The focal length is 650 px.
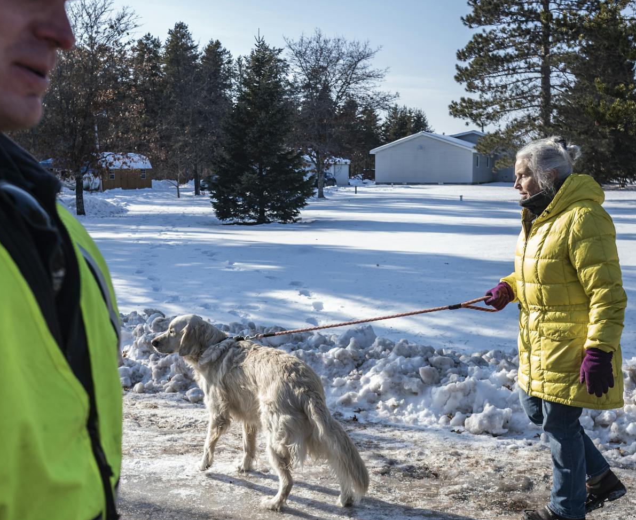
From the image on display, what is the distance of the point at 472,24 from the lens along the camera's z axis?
3093 centimetres

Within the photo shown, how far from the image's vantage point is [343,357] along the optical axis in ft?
22.7

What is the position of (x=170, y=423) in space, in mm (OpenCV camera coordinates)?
(-1370, 1515, 5977)

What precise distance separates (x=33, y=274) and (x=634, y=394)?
235 inches

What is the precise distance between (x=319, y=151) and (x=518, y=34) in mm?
14065

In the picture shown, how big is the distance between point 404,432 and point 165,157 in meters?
34.0

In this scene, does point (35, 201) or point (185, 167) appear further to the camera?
point (185, 167)

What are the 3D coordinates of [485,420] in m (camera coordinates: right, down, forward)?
(1.45, 1.40, 5.67)

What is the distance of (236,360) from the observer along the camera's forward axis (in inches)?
199

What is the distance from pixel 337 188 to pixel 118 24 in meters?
30.0

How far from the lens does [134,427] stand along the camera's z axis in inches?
228

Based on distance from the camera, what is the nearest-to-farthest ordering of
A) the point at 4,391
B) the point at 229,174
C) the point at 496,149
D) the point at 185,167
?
1. the point at 4,391
2. the point at 229,174
3. the point at 496,149
4. the point at 185,167

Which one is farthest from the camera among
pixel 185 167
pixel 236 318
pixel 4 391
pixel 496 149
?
pixel 185 167

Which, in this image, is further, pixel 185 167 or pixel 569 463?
pixel 185 167

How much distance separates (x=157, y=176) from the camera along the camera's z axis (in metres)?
62.2

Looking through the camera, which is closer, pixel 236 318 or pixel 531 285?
pixel 531 285

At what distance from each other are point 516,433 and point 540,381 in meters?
1.63

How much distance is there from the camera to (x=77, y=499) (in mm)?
1044

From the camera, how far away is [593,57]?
26.6m

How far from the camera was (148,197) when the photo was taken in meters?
42.9

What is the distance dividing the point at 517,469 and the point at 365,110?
3965 centimetres

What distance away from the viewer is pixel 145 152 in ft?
99.7

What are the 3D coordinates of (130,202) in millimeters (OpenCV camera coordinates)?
(-11043, -3371, 37983)
